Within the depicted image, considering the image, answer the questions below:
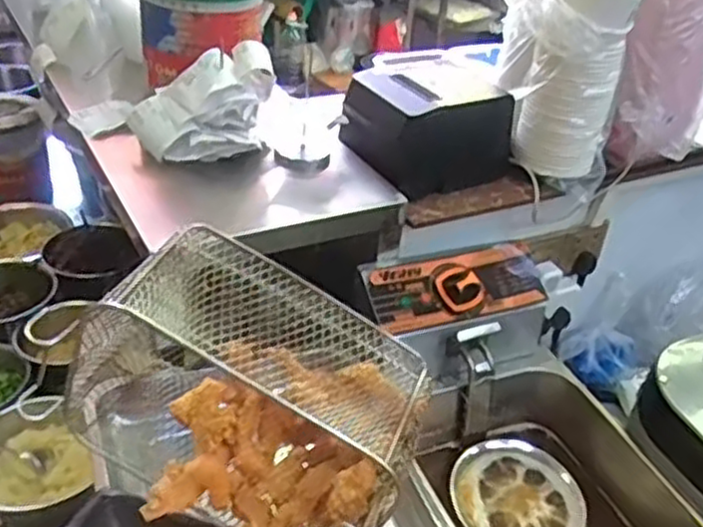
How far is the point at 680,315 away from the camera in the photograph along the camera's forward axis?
113.1cm

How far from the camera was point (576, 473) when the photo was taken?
2.950 ft

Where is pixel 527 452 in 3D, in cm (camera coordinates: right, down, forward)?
(20.7, 22.3, 87.9)

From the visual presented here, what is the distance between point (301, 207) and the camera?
0.864 m

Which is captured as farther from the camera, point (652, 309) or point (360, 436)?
point (652, 309)

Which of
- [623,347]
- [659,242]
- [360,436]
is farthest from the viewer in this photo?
[659,242]

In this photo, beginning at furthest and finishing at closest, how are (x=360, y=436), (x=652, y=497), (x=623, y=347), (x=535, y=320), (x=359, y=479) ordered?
(x=623, y=347) → (x=535, y=320) → (x=652, y=497) → (x=359, y=479) → (x=360, y=436)

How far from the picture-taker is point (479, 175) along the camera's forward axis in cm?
94.4

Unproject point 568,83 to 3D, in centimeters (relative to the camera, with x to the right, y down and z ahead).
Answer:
(24.7, -20.5, 84.6)

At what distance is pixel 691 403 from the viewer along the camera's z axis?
2.541ft

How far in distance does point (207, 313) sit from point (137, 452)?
343 mm

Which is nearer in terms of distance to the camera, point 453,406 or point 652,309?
point 453,406

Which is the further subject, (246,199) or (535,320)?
(535,320)

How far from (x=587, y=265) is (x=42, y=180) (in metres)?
0.977

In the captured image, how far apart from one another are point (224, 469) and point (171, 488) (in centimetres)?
3.7

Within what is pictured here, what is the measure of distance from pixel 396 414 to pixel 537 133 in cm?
55.1

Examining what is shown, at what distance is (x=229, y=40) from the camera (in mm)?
898

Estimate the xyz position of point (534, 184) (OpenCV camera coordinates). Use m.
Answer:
(0.228, -0.098, 0.929)

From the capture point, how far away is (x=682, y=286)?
1.174 metres

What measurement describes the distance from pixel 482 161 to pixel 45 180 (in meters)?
0.865

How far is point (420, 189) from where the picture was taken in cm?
90.0

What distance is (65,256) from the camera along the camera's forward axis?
1.159m

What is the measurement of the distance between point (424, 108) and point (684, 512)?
0.515m
